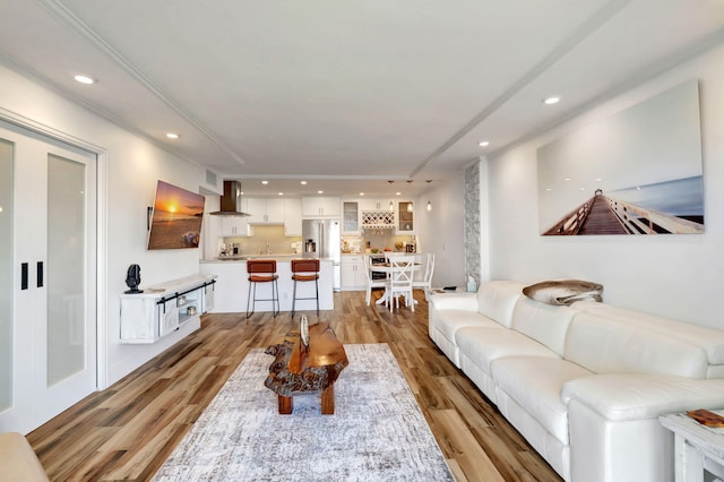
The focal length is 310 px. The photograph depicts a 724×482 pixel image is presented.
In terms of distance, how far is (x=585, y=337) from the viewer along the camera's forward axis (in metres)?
2.15

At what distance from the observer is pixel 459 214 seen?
561 cm

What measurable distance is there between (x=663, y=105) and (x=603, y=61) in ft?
1.63

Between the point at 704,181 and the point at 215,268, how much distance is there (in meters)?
6.14

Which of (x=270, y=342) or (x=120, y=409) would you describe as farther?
(x=270, y=342)

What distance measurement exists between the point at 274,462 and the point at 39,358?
6.49ft

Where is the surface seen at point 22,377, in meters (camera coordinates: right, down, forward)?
(-2.38, 0.95, 2.14)

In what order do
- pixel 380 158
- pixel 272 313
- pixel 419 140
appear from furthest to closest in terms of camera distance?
pixel 272 313
pixel 380 158
pixel 419 140

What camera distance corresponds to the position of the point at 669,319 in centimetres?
201

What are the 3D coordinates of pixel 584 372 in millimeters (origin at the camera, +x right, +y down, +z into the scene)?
(1469, 871, 2020)

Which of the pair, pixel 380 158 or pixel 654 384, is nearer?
pixel 654 384

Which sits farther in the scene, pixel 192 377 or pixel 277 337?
pixel 277 337

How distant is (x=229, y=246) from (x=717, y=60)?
845 cm

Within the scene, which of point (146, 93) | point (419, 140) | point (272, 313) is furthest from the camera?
point (272, 313)

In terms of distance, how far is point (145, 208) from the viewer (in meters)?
3.49

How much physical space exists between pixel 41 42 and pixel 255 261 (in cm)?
382

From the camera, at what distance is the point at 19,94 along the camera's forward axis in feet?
6.88

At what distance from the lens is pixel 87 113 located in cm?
267

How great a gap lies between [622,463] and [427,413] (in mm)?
1242

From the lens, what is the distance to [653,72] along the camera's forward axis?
2.11 m

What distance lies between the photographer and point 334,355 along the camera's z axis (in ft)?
7.72

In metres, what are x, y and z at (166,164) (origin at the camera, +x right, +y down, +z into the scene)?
(-2.51, -0.98, 3.93)

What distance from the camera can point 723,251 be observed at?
1.76 meters
